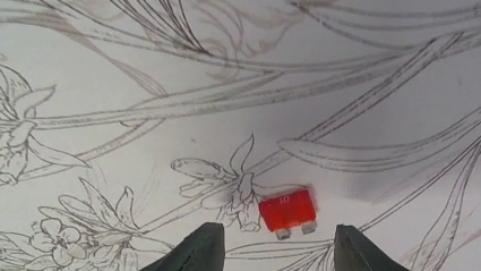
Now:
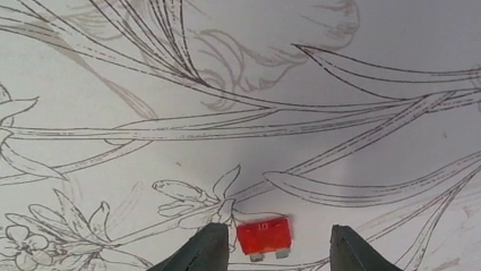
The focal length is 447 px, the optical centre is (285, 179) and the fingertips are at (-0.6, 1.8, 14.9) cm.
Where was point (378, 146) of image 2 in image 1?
[391, 101]
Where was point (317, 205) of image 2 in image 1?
[337, 172]
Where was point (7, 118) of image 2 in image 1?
[30, 109]
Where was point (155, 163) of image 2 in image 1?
[171, 142]
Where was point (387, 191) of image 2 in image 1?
[408, 149]
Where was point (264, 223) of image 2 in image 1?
[285, 197]
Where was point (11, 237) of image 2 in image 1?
[46, 231]
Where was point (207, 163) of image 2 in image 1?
[221, 137]
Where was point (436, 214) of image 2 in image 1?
[465, 172]
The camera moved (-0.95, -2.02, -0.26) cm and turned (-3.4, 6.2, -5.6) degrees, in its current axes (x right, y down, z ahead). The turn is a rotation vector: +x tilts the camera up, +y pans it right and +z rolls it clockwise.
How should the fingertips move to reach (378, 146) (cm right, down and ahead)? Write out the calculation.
In image 1: (391, 101)
Lens distortion: small
Corrected for the turn = (391, 101) rotated by (3.4, -6.2, 5.6) degrees = (350, 84)
Disparity in y = 84 - 146 = -62 px
Pixels from centre = 84 - 179 = -95 px
Depth = (focal length · move down - pixels from centre · move ahead) / disparity = (447 · (-2.02) - (-95) · (-0.26)) / (-62) = (-902.94 - 24.7) / (-62) = -927.64 / (-62) = 15.0 cm
Right of the camera = (x - centre x) · depth / focal length = (378 - 285) · 15.0 / 447 = 3.1 cm
Down from the camera = (y - centre y) · depth / focal length = (146 - 179) · 15.0 / 447 = -1.1 cm
Offset = (right, down, depth) - fingertips = (3.1, -1.1, 15.0) - (-0.6, 1.8, 14.9) = (3.7, -2.9, 0.1) cm
Would closing now pinch that exact spot? no
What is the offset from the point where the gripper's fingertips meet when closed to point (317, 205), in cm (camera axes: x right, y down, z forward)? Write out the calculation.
In image 1: (337, 172)
Lens distortion: small
Corrected for the turn = (337, 172) rotated by (3.4, -6.2, 5.6) degrees = (290, 148)
Disparity in y = 148 - 205 = -57 px
Pixels from centre = 148 - 179 = -31 px
Depth = (focal length · move down - pixels from centre · move ahead) / disparity = (447 · (-2.02) - (-31) · (-0.26)) / (-57) = (-902.94 - 8.06) / (-57) = -911 / (-57) = 16.0 cm
Right of the camera = (x - centre x) · depth / focal length = (317 - 285) · 16.0 / 447 = 1.1 cm
Down from the camera = (y - centre y) · depth / focal length = (205 - 179) · 16.0 / 447 = 0.9 cm
Offset = (right, down, depth) - fingertips = (1.1, 0.9, 16.0) - (-0.6, 1.8, 14.9) = (1.7, -0.9, 1.1) cm
Would closing now pinch that exact spot? maybe
